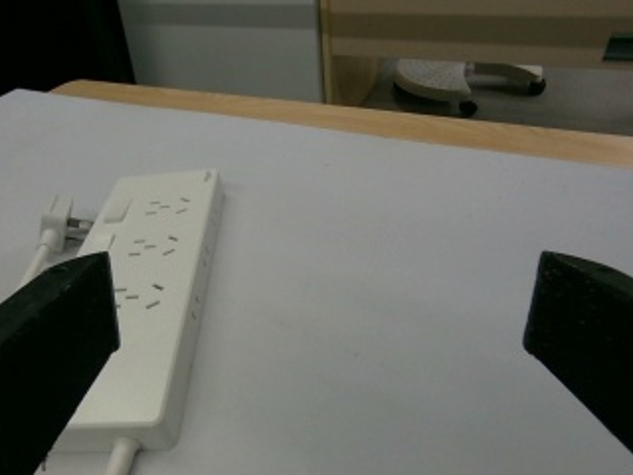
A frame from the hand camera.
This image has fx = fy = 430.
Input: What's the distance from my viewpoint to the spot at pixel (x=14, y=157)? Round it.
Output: 0.44 m
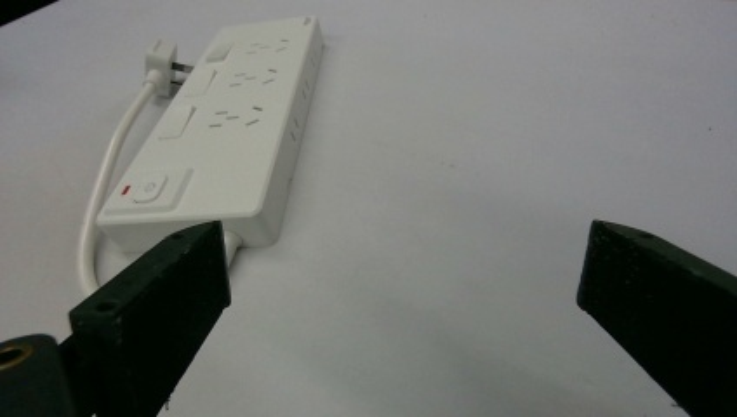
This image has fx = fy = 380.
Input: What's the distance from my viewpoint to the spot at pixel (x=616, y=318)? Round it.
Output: 0.08 m
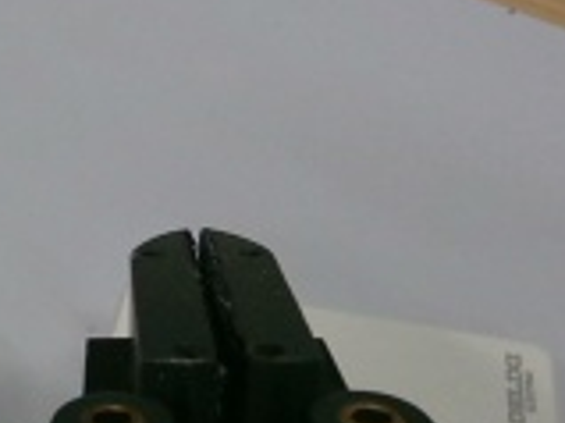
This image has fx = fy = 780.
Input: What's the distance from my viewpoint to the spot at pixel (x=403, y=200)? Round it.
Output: 0.22 m
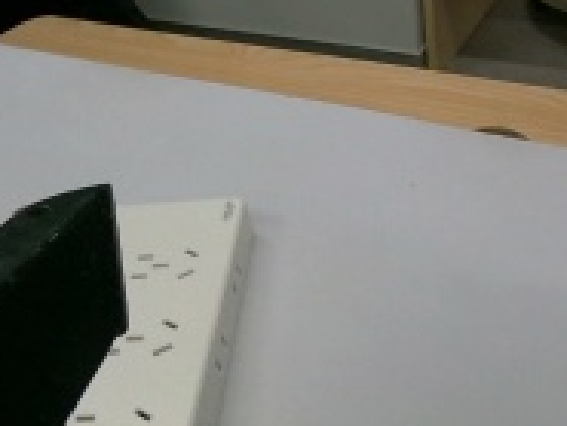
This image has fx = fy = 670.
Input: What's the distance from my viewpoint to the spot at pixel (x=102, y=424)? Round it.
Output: 0.27 m
